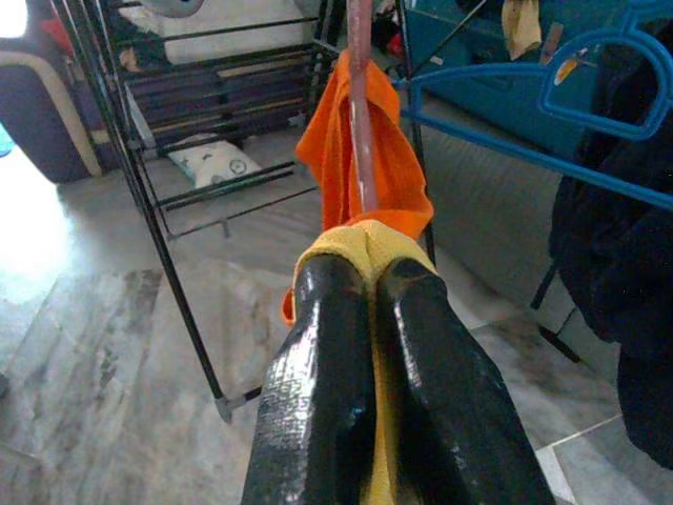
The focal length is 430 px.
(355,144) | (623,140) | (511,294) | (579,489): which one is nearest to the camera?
(355,144)

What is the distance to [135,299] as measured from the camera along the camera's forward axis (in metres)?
1.060

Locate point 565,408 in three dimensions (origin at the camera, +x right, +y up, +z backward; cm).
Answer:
(46.8, -32.4, -86.9)

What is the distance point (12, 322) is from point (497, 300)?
46.65 inches

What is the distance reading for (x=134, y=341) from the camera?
969 millimetres

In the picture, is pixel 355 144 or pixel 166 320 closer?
pixel 355 144

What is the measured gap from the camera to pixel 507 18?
751mm

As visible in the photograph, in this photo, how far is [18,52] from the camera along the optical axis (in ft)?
3.849

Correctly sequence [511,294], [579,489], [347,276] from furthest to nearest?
[511,294], [579,489], [347,276]

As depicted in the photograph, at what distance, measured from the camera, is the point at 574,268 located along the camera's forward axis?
476 millimetres

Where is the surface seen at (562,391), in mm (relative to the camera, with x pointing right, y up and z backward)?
(475, -298, -894)

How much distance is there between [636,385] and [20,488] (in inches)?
38.35

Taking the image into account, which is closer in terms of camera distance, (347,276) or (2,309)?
(347,276)

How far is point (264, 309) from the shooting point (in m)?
1.043

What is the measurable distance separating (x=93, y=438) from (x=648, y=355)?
2.997 feet

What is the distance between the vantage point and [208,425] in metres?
0.833

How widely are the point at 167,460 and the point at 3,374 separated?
0.445 m

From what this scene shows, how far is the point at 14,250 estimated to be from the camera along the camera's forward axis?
3.921 feet

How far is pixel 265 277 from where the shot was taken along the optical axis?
112.2 centimetres

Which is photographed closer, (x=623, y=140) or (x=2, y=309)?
(x=623, y=140)

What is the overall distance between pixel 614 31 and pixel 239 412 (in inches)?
32.86

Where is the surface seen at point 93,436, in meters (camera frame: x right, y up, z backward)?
(-0.475, -0.358, -0.820)

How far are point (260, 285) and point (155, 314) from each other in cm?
26.0
